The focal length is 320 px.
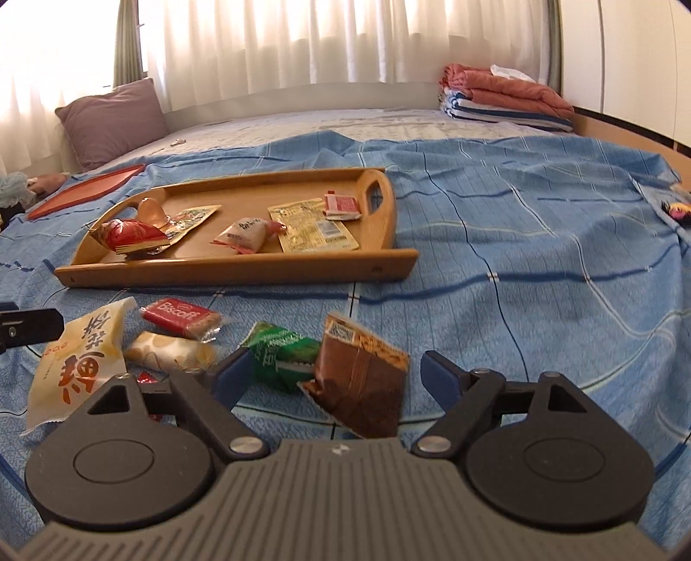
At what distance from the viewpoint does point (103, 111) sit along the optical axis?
1.05 m

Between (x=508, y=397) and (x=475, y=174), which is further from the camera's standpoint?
(x=475, y=174)

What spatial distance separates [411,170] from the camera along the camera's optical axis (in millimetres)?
476

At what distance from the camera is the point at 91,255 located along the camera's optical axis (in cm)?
28.6

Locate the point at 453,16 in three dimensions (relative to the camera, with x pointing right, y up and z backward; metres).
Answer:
(0.554, 1.283, -1.141)

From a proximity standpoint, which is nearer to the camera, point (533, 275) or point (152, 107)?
point (533, 275)

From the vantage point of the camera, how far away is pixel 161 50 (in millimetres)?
1281

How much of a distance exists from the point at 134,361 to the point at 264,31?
5.541 feet

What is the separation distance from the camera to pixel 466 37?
3.943 feet

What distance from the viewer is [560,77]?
107.4 centimetres

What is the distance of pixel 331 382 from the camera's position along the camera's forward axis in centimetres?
13.0

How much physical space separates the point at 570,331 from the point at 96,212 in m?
0.65

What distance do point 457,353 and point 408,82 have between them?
1.55 meters

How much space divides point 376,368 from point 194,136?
135.5 centimetres

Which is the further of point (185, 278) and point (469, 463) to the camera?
point (185, 278)

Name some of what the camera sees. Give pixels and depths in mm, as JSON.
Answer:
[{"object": "green packet", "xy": [280, 350], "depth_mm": 163}, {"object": "pale packet", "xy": [173, 351], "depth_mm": 175}, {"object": "brown packet", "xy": [362, 379], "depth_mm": 133}, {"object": "red Biscoff packet", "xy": [182, 316], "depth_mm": 206}]

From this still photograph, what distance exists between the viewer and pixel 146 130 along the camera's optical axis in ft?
4.42

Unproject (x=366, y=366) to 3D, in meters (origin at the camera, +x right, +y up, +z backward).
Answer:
(0.011, -0.040, -0.137)
